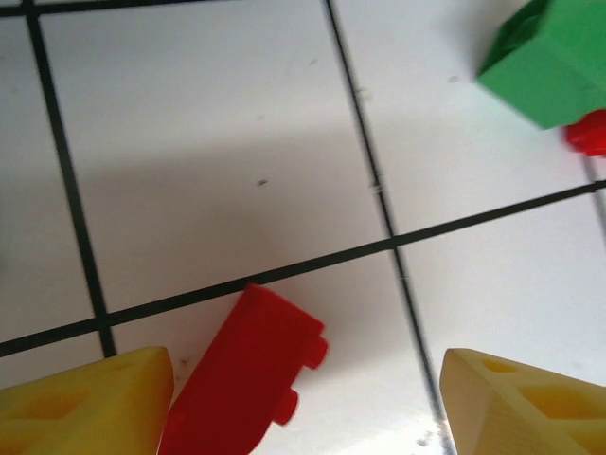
**Are the gripper and the red brick located at (245, 374) aligned to within 0.03 m? Reply YES or NO.**
YES

**Follow the gripper's pointing line: does it get within 0.05 m of the green brick located at (554, 61)? Reply YES or NO.**
NO

